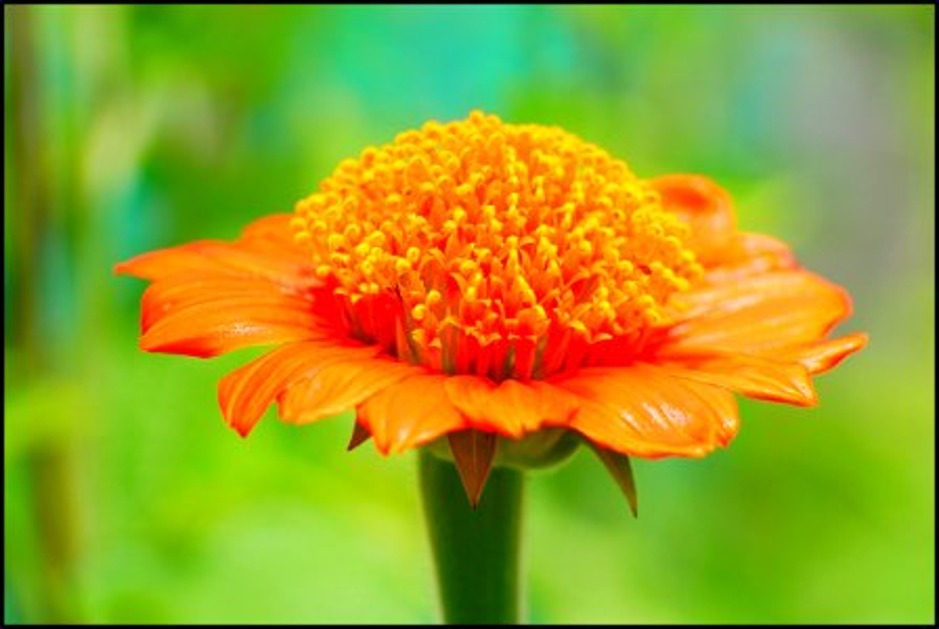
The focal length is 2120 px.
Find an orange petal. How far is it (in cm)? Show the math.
Location: (233, 258)
Opposite edges: (116, 267), (304, 252)
Span in pixels = sqrt((304 - 116)**2 + (267 - 252)**2) = 189 px
Actual span ~ 1.7 cm
Depth = focal length * actual span / span in pixels = 2120 * 1.7 / 189 = 19.1 cm
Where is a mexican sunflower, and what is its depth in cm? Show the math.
Location: (501, 300)
Opposite edges: (118, 269), (847, 313)
Span in pixels = sqrt((847 - 118)**2 + (313 - 269)**2) = 730 px
Actual span ~ 6.0 cm
Depth = focal length * actual span / span in pixels = 2120 * 6.0 / 730 = 17.4 cm
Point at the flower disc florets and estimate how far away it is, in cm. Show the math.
Location: (495, 250)
Opposite edges: (298, 233), (696, 267)
Span in pixels = sqrt((696 - 298)**2 + (267 - 233)**2) = 399 px
Actual span ~ 3.3 cm
Depth = focal length * actual span / span in pixels = 2120 * 3.3 / 399 = 17.5 cm
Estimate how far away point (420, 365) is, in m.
0.17
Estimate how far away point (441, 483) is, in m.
0.17
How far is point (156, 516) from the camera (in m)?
0.24
